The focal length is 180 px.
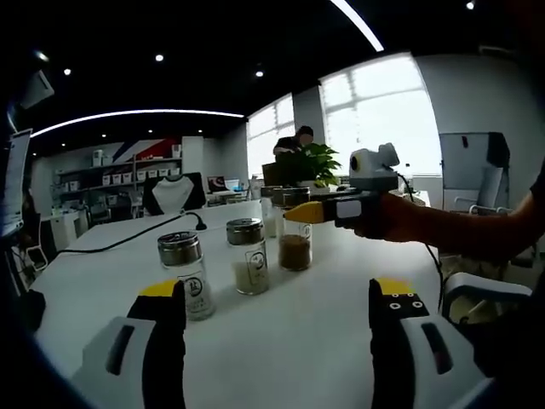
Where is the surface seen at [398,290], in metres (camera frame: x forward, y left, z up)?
(0.078, -0.070, -0.051)

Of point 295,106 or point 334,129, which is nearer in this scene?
point 334,129

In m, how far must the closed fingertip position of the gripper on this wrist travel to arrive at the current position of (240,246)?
0.078

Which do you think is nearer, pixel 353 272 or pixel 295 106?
pixel 353 272

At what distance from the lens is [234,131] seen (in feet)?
15.164

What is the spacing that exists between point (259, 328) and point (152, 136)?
5589mm

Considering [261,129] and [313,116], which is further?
[261,129]

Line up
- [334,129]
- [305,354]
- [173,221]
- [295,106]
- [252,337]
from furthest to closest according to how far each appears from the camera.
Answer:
1. [295,106]
2. [334,129]
3. [173,221]
4. [252,337]
5. [305,354]

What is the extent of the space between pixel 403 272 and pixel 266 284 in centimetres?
19.4

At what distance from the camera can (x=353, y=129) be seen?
226.7cm

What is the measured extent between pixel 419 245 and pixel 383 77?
8.567 feet

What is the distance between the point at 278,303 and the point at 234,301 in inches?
2.01

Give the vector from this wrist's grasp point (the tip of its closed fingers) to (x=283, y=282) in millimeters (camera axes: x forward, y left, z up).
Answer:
(101, -9, -55)

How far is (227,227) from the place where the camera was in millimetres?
199

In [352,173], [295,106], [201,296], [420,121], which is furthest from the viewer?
[295,106]

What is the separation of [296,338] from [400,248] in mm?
268

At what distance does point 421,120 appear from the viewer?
4.921ft

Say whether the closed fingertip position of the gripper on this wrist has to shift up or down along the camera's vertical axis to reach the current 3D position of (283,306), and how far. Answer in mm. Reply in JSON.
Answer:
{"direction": "down", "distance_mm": 60}

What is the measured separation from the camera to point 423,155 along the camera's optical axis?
159.1 cm

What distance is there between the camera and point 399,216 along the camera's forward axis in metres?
0.211

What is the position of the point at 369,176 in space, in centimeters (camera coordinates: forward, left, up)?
(22.4, -12.6, 3.8)

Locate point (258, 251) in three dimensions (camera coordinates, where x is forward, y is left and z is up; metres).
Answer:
(0.198, 0.023, -0.054)

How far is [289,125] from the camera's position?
319.0cm

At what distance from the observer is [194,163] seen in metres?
4.661

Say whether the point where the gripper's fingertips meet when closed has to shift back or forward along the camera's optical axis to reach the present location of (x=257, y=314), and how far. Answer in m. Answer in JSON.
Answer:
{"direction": "forward", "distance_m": 0.035}

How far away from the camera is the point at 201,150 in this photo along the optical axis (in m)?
4.813

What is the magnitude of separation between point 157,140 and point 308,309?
5.514 meters
